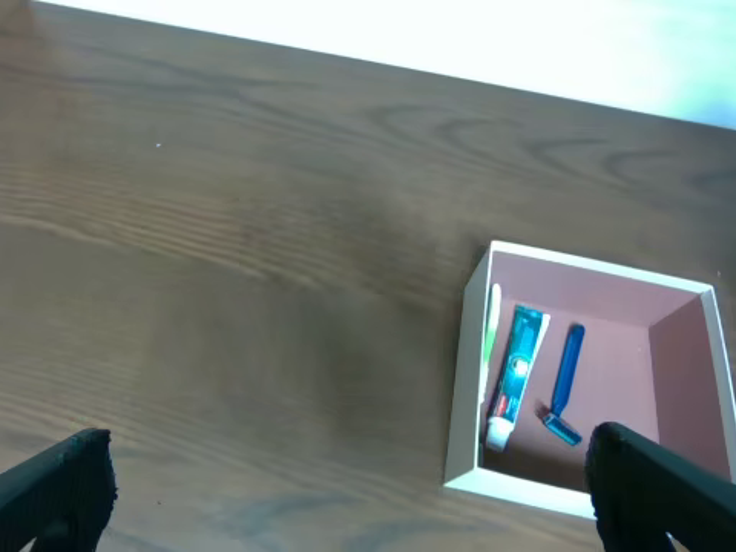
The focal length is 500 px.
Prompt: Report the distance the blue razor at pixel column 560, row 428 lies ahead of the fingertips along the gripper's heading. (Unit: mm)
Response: about 259 millimetres

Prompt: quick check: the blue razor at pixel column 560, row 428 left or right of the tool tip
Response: right

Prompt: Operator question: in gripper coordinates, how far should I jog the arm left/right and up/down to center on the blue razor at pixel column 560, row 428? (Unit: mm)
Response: 191 millimetres to the right; 236 millimetres down

